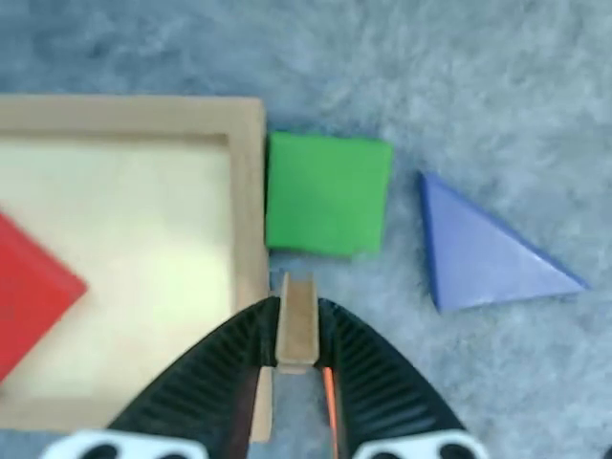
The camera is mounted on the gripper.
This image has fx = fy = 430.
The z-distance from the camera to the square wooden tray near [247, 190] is 12.9cm.
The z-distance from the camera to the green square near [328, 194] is 12.9cm.
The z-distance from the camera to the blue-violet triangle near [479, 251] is 13.9cm.
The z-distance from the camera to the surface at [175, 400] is 8.4cm.
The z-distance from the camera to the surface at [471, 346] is 15.1cm.
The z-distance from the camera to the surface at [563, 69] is 12.3cm.
